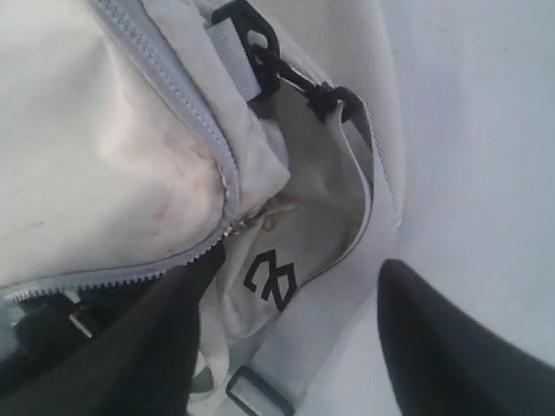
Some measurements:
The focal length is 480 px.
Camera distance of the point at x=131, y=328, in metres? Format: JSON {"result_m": 0.090}
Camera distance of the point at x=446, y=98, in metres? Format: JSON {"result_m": 0.272}
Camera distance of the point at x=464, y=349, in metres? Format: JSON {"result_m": 0.079}
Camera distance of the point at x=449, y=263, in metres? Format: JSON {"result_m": 0.282}
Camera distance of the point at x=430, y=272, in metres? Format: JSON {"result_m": 0.287}
